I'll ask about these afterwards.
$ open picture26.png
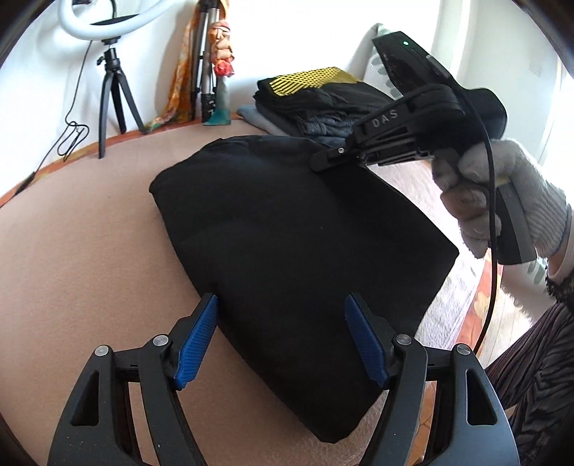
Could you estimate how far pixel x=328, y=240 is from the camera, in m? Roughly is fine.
Around 0.14 m.
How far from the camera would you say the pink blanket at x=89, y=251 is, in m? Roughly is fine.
Around 0.15 m.
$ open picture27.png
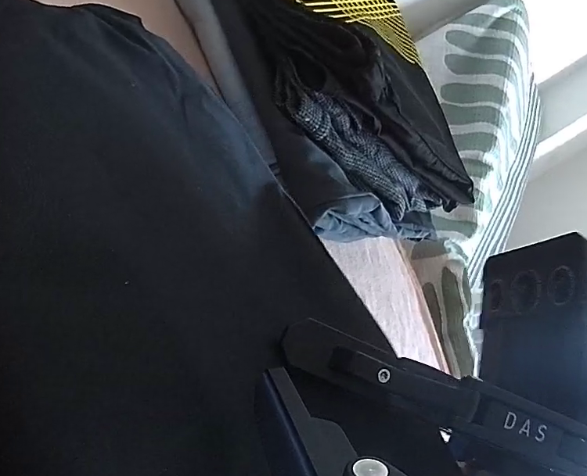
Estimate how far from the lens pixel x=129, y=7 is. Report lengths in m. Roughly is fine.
Around 0.28 m.
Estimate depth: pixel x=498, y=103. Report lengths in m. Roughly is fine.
Around 0.69 m.
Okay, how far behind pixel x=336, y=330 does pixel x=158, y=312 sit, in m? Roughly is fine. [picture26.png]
Around 0.03 m.
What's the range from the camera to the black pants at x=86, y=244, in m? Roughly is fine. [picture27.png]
Around 0.11 m.
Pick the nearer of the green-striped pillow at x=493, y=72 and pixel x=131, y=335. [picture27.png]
Pixel x=131, y=335.
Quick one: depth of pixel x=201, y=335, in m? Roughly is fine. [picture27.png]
Around 0.12 m.
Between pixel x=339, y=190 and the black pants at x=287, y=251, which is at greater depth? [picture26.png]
Pixel x=339, y=190.
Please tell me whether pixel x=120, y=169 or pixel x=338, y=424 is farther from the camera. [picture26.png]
Pixel x=120, y=169.
